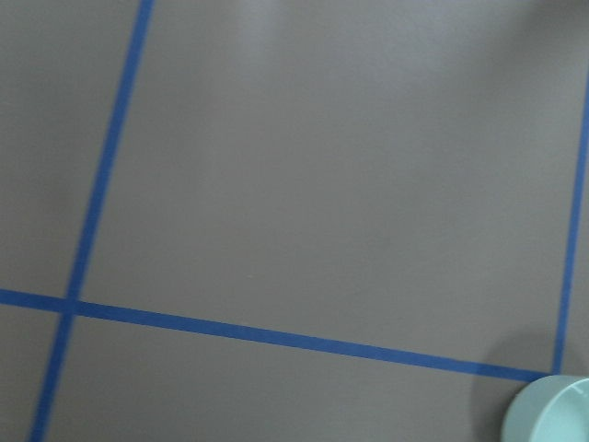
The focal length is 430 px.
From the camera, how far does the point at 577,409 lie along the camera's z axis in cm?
36.3

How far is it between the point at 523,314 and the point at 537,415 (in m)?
0.082

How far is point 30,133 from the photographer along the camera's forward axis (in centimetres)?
30.0

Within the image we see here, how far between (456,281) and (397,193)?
89 millimetres

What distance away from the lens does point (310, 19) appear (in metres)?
0.343

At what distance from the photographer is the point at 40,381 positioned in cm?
29.3

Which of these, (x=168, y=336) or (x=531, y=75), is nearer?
(x=168, y=336)

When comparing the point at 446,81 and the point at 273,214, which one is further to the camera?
the point at 446,81

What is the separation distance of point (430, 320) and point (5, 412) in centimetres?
31.8

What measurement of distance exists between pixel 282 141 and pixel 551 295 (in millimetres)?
268

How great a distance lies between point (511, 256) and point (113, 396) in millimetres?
333

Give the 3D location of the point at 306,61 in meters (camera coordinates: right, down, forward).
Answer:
(0.010, -0.129, 0.340)

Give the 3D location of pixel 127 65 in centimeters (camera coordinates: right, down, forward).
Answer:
(-12.3, -11.6, 31.4)

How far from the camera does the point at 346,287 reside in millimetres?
338

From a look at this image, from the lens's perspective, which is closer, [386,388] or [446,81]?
[386,388]

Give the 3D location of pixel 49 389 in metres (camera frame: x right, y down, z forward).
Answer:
(-0.170, 0.116, 0.294)

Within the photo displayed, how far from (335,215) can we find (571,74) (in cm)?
25.8

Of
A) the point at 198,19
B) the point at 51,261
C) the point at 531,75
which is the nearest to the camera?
the point at 51,261

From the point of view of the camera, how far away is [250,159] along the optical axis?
0.328 metres

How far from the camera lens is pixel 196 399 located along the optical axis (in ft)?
1.025

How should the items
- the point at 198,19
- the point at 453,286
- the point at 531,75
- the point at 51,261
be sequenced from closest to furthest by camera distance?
1. the point at 51,261
2. the point at 198,19
3. the point at 453,286
4. the point at 531,75

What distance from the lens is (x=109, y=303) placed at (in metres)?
0.304

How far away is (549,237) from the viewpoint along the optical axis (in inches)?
14.69
